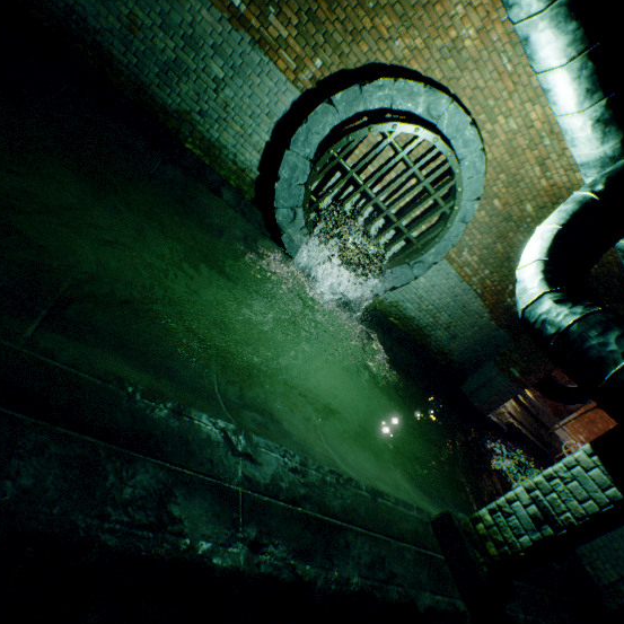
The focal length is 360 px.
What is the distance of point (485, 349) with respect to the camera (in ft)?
28.9

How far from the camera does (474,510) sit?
17.1 feet

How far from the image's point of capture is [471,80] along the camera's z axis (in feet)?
16.2

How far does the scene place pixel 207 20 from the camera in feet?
14.9

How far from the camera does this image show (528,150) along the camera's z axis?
215 inches

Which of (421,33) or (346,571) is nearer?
(346,571)

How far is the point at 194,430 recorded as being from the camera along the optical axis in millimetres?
2049

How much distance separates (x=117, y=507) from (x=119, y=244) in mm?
2872

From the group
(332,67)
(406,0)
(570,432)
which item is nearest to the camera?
(406,0)

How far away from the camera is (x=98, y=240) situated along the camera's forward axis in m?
3.45

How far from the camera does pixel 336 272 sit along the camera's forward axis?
258 inches

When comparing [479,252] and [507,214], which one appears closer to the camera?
[507,214]

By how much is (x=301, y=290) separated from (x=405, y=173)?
2469mm

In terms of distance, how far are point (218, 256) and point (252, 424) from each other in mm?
2884

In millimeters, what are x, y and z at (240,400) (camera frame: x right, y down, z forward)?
(-596, 737, 3018)

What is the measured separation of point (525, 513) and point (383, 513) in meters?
1.17

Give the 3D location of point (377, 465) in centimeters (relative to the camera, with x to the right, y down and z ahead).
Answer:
(72, 170, 398)

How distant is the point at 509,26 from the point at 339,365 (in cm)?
485

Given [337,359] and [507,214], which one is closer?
[337,359]

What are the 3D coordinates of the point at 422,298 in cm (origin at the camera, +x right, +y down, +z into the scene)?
(233, -28, 759)

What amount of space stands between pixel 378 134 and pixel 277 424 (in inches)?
184

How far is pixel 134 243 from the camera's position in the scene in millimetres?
3882

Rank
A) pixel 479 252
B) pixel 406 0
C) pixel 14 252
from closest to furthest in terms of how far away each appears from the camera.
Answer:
pixel 14 252, pixel 406 0, pixel 479 252
